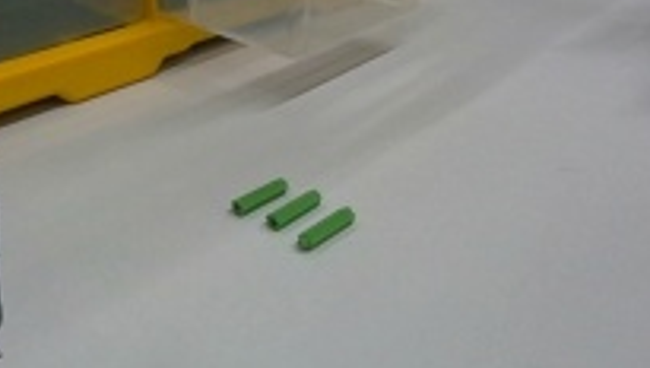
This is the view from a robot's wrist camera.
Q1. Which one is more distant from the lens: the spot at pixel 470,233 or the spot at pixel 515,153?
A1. Given the spot at pixel 470,233 and the spot at pixel 515,153, the farther one from the lens is the spot at pixel 515,153.

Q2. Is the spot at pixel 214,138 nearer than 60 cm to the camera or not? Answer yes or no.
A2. yes

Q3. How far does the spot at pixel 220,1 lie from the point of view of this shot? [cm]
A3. From the lens, the spot at pixel 220,1 is about 33.0 cm away.

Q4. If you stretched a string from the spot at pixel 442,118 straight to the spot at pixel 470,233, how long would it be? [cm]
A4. The straight-line distance between the spot at pixel 442,118 and the spot at pixel 470,233 is 9.5 cm.

